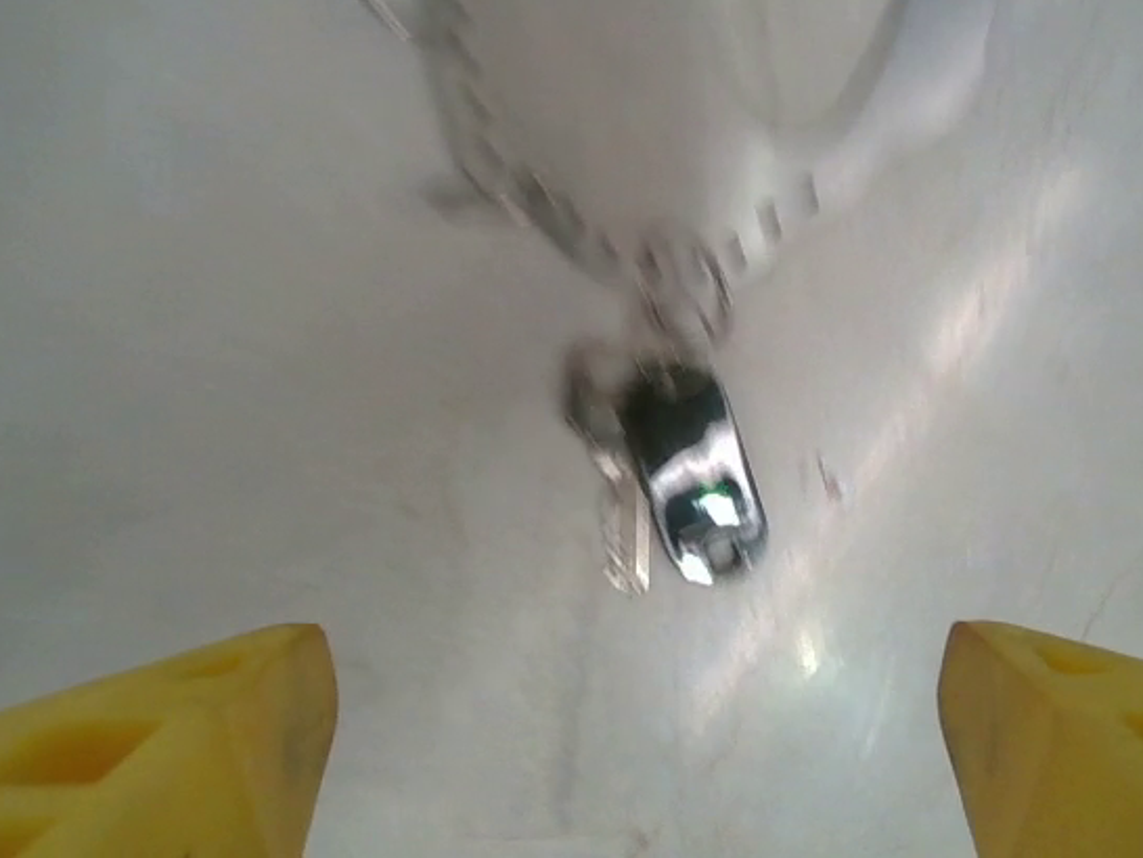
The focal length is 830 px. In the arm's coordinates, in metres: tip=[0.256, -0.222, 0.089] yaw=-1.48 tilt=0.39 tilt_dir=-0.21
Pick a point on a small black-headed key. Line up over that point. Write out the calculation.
Small black-headed key: at (687, 478)
Spot straight below the gripper: (586, 499)
Gap right in the image ≈ 0.021 m
Gap up in the image ≈ 0.004 m
Image right, in the arm's axes = (cos(yaw), sin(yaw)) = (cos(-1.48), sin(-1.48)) = (0.091, -0.996)
Image up, in the arm's axes = (-sin(yaw), cos(yaw)) = (0.996, 0.091)
Move = gap right × image right + gap up × image up = 0.021 × (0.091, -0.996) + 0.004 × (0.996, 0.091) = (0.006, -0.021) m
Target = tip + move = (0.256, -0.222) + (0.006, -0.021) = (0.262, -0.243) m
Length of the move = √(0.006² + (-0.021)²) = 0.022 m
Lined up to begin with (within 0.02 m)? 0.022 ≥ 0.02, so no
